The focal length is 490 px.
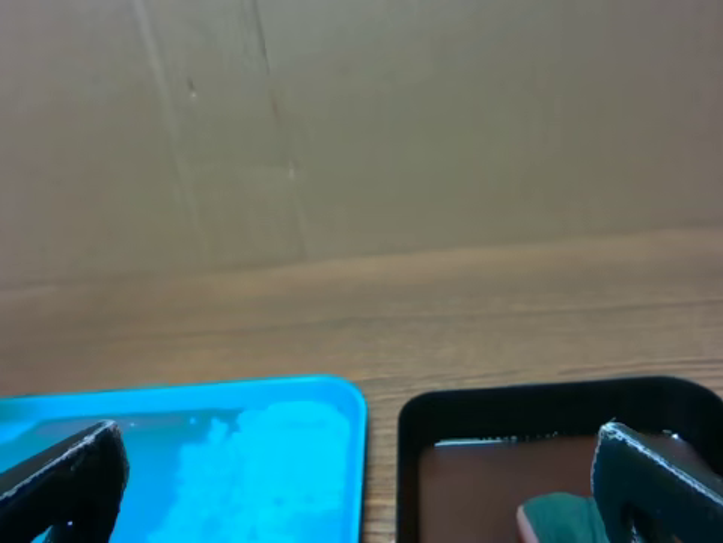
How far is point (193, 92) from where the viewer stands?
58.8 cm

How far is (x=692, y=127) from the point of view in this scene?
54.1 cm

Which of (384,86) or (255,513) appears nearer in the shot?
(255,513)

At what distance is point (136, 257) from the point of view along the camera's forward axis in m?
0.692

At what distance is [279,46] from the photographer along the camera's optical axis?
0.555 metres

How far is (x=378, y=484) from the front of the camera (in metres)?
0.314

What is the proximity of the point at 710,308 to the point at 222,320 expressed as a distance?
48.0cm

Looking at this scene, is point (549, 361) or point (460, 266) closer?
point (549, 361)

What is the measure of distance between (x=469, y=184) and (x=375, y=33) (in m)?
0.203

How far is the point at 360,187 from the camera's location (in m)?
0.613

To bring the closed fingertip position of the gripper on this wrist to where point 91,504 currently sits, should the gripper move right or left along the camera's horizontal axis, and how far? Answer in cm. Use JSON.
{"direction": "left", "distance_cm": 4.6}

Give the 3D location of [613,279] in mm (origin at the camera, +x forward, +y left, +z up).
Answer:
(503, -259, -8)

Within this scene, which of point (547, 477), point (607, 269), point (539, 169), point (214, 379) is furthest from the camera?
point (539, 169)

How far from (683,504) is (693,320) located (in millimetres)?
425

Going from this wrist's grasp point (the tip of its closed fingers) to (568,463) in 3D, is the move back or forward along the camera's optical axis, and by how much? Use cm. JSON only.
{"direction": "forward", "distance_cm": 21.0}

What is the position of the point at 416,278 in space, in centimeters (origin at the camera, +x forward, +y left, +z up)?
(57.3, -6.4, -0.8)

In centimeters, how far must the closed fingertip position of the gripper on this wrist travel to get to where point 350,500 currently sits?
23.3

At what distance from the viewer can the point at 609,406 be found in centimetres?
31.4

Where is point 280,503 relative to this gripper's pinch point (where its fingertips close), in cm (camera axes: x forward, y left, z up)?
(21.5, 5.0, -11.2)

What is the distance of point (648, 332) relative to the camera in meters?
0.415

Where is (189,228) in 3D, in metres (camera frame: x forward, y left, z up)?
(0.664, 0.236, 0.059)

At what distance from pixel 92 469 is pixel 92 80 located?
0.646m

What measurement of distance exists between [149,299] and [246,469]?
0.359 metres

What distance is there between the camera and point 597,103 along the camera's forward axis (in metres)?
0.542

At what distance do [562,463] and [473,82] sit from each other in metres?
0.412

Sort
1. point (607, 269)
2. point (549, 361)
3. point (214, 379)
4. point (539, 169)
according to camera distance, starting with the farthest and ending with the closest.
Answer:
point (539, 169), point (607, 269), point (214, 379), point (549, 361)

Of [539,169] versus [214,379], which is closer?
[214,379]
